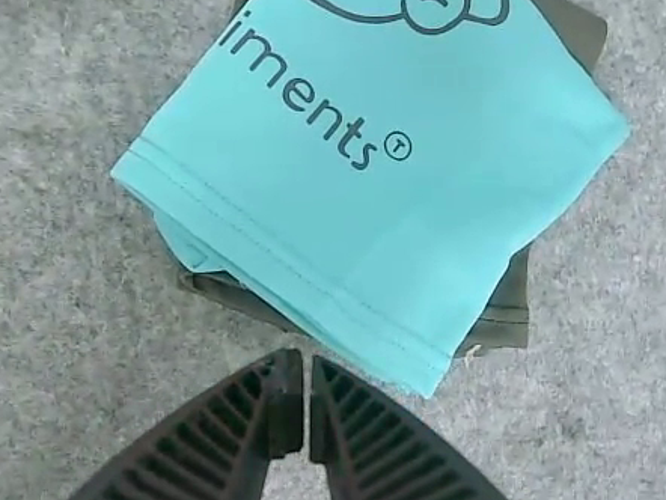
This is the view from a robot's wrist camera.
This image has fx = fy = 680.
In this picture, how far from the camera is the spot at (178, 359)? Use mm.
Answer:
287 millimetres.
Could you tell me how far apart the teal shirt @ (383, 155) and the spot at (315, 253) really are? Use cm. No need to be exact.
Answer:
5 centimetres.
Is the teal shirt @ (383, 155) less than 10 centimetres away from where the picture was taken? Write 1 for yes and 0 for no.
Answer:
0
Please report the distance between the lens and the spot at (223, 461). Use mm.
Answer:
102 millimetres.
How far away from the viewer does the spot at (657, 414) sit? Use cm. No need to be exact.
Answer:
35 centimetres.
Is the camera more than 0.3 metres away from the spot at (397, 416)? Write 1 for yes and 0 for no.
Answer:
0
